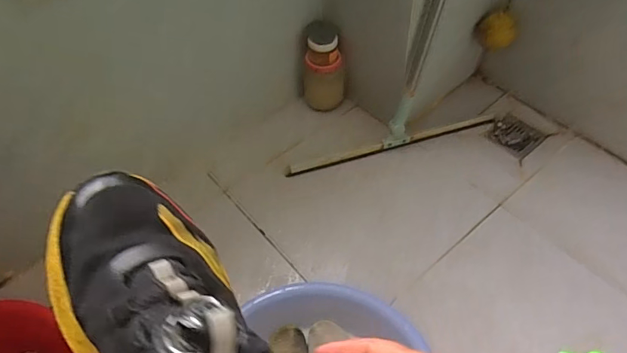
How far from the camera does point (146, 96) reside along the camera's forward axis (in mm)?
841

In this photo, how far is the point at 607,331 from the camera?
31.29 inches

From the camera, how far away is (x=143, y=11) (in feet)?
2.497

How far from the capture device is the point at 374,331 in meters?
0.683

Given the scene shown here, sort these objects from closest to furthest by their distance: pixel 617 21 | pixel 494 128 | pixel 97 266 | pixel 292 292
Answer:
1. pixel 97 266
2. pixel 292 292
3. pixel 617 21
4. pixel 494 128

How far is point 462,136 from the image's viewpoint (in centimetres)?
105.0

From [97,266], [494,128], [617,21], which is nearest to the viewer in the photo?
[97,266]

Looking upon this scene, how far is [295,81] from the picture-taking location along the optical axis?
3.519 ft

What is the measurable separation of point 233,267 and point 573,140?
0.774 m

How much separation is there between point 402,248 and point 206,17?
0.558 m

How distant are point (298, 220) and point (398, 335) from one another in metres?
0.336

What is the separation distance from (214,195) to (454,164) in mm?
507

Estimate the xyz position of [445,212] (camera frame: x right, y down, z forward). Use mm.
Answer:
(259, 70, 917)

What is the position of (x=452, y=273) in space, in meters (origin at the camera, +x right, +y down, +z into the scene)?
(0.252, 0.176, 0.845)

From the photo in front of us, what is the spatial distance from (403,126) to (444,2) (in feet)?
0.873

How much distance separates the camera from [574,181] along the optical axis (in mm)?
959

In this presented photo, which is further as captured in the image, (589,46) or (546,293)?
(589,46)

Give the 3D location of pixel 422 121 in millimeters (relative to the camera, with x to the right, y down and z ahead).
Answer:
(241, -121, 1034)

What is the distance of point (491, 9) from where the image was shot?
3.153 ft

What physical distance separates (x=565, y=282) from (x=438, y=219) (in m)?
0.243

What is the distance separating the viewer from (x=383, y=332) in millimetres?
677

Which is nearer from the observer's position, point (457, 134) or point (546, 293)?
point (546, 293)

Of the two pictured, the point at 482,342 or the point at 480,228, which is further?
the point at 480,228
